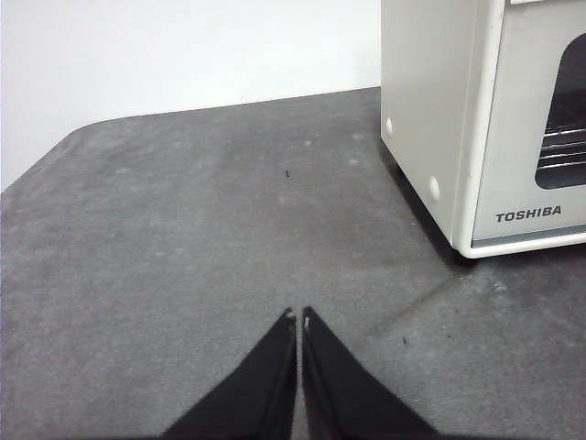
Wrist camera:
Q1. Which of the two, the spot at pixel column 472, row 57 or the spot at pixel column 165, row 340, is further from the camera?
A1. spot at pixel column 165, row 340

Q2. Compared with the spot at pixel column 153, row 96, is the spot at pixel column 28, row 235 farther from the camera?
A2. No.

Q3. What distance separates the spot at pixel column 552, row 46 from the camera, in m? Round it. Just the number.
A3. 0.20

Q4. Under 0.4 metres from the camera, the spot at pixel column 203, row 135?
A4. No.

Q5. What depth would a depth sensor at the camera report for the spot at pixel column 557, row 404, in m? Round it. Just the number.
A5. 0.21

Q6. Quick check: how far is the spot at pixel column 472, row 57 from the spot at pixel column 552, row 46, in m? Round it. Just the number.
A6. 0.04

